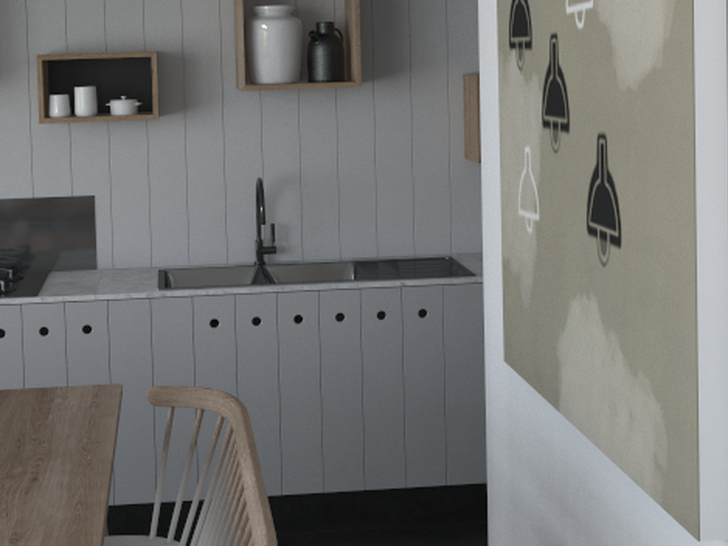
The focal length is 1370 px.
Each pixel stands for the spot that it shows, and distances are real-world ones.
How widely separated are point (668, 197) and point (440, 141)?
3262 millimetres

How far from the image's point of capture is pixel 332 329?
5061 millimetres

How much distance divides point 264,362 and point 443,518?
35.0 inches

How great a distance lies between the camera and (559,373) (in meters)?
3.09

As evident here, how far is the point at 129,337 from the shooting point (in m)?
4.96

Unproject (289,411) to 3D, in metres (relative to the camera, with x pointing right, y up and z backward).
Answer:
(-0.27, -0.50, -5.09)

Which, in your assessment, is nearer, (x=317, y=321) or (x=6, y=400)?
(x=6, y=400)

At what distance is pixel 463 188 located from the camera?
18.5 feet

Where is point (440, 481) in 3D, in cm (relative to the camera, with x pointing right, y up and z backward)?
(28, -76, -521)

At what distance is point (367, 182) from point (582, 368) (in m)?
2.75

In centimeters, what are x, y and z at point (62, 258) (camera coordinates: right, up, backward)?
(-120, 6, -544)

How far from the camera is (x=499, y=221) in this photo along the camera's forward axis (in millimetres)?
3807

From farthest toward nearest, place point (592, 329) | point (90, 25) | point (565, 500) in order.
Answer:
1. point (90, 25)
2. point (565, 500)
3. point (592, 329)

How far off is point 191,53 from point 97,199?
0.69m

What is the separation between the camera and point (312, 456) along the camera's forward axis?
16.8 ft

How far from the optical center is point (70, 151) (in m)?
5.39

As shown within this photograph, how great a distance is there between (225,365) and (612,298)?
2549mm

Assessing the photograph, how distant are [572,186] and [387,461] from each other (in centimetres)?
245

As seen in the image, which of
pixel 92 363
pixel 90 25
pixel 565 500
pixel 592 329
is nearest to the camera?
pixel 592 329

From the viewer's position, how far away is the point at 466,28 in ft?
18.1

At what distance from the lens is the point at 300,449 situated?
511 centimetres

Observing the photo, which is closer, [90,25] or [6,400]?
[6,400]

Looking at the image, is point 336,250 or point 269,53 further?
point 336,250
